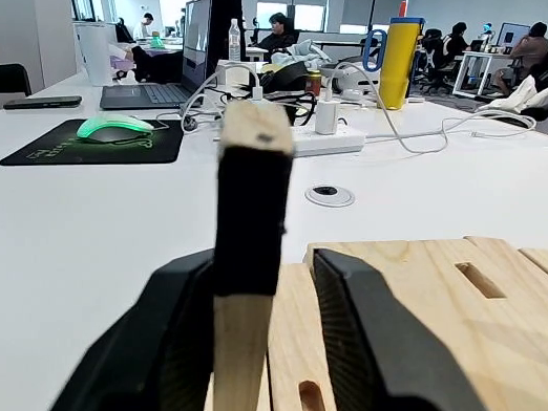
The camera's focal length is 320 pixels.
So how far away from us is the point at (163, 157) in this picture in mm?
about 498 mm

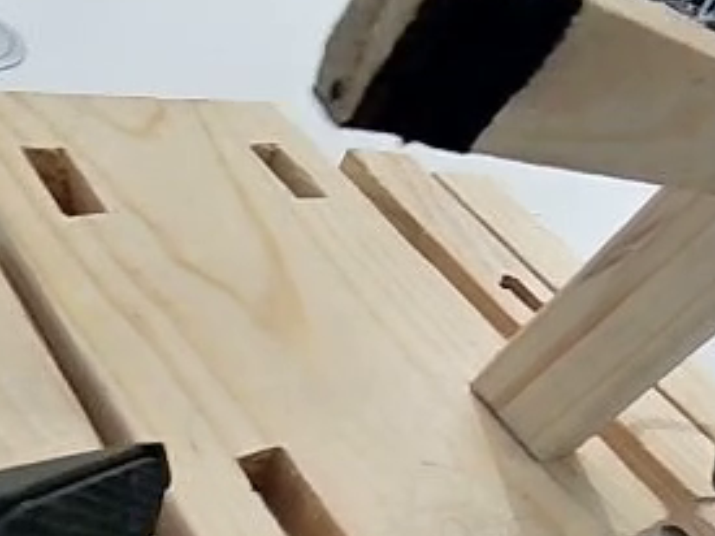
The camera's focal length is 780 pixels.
So how far away from us is the point at (279, 433) in this picture in mm?
about 200 mm

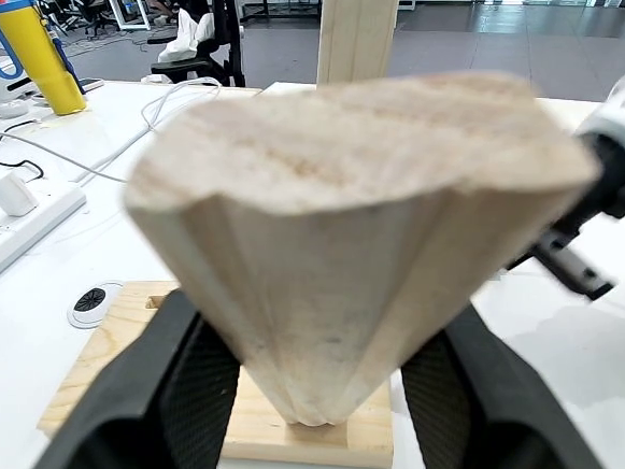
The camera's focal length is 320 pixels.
So how far away from us is the point at (173, 334) in this picture in mm?
about 61 mm

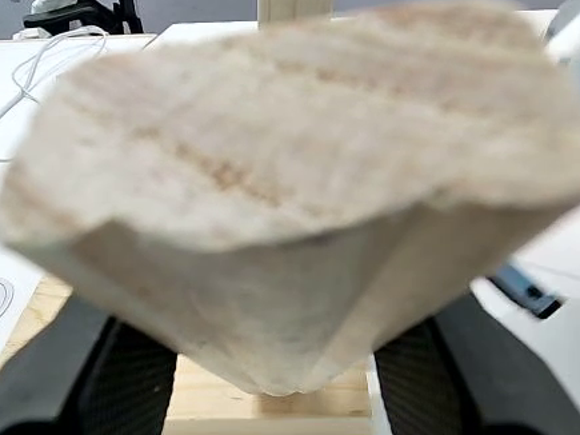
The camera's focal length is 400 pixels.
So how far away from us is the point at (579, 36) in this picture in mm?
about 175 mm

